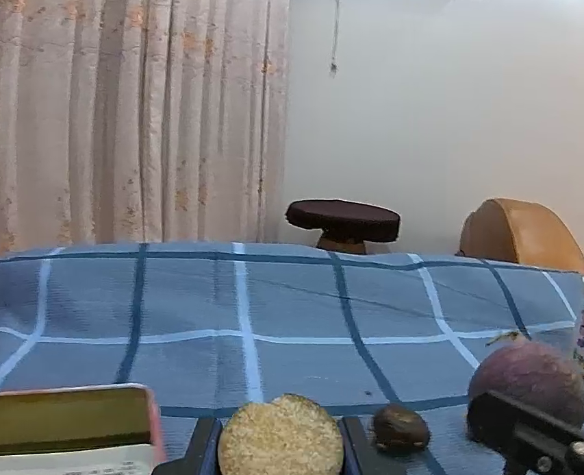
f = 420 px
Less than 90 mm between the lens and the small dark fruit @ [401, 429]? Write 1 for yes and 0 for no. 0
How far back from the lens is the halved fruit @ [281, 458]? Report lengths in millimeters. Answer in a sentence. It's about 94 mm away.
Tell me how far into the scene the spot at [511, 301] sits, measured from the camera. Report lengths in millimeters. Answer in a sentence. It's about 450 mm away.
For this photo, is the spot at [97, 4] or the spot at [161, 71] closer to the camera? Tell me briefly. The spot at [97, 4], by the look of it.
